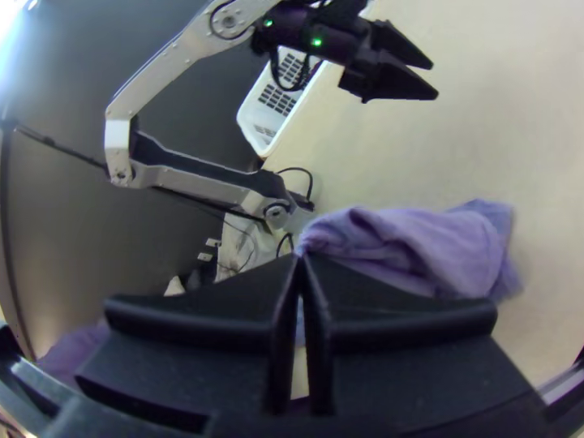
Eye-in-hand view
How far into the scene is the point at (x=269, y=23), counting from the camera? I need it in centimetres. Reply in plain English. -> Roughly 24.4 centimetres.
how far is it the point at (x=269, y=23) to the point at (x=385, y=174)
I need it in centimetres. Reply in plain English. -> It's about 30.1 centimetres.
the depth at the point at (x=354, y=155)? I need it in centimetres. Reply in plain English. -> Approximately 50.8 centimetres.
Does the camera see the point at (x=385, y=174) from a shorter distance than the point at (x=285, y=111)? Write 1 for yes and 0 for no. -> 1
